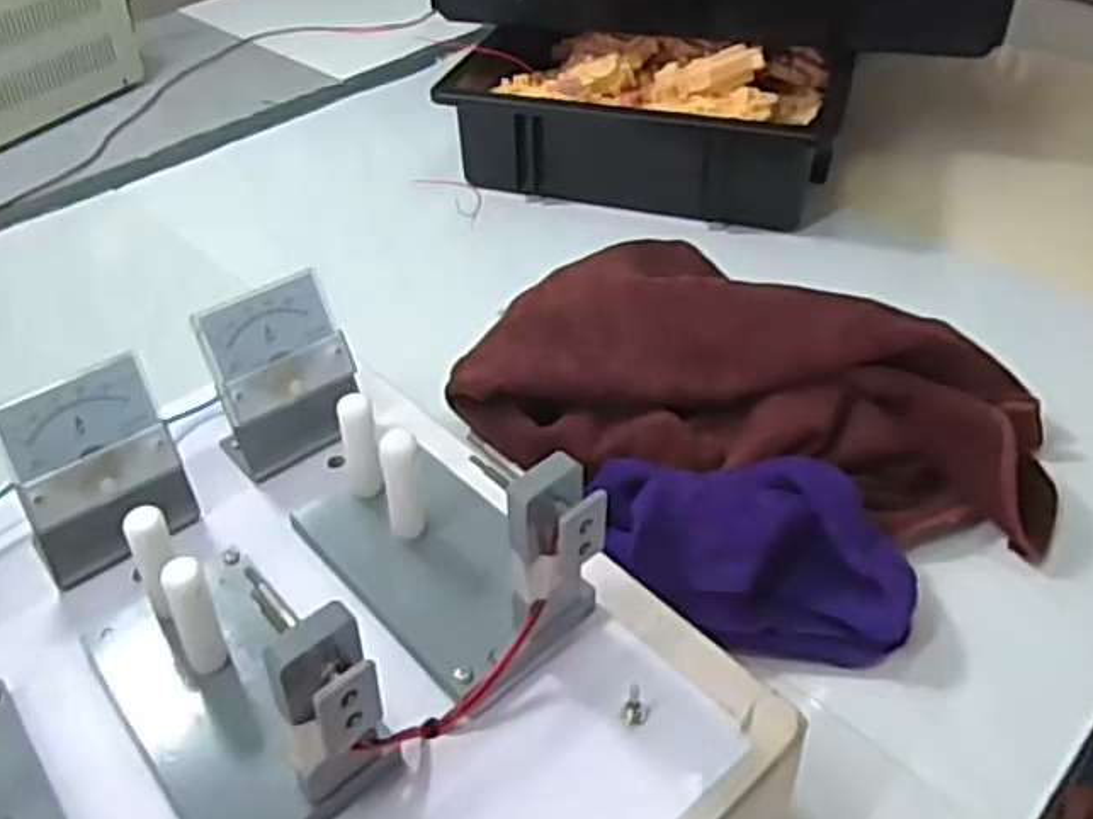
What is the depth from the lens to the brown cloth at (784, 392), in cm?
53.3
